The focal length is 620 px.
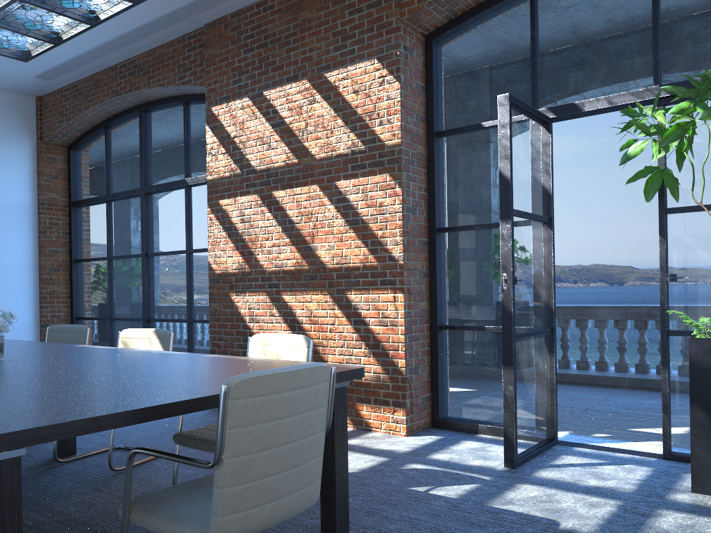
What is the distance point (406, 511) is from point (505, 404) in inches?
44.7

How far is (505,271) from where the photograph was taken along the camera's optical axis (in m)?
4.04

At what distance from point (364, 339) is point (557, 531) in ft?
8.25

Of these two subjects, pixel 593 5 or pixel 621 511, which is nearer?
pixel 621 511

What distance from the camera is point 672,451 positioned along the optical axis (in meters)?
4.21

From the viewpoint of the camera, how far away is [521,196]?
4245 mm

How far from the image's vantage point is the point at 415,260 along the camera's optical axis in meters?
5.10

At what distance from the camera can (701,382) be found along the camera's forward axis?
11.4ft

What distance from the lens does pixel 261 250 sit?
19.5 feet

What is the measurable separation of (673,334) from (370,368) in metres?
2.29

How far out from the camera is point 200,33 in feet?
21.4

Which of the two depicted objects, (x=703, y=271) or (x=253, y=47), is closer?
(x=703, y=271)

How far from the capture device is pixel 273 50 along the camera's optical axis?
5.82m

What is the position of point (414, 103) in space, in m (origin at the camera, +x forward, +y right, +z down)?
(5.12, 0.49, -1.56)

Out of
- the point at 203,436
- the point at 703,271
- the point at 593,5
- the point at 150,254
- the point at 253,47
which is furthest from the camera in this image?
the point at 150,254

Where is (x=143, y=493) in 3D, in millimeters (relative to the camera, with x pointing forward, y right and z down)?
(3656, -1261, 1205)

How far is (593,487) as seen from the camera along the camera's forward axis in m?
3.62

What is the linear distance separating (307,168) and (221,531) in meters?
4.06

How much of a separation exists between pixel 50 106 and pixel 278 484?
321 inches

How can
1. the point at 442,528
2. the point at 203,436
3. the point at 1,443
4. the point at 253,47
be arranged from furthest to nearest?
the point at 253,47 > the point at 203,436 > the point at 442,528 > the point at 1,443

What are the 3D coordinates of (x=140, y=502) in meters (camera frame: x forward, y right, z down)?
(2.32, -0.81, 0.80)

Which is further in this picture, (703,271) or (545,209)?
(545,209)

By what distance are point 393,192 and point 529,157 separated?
1.13 m
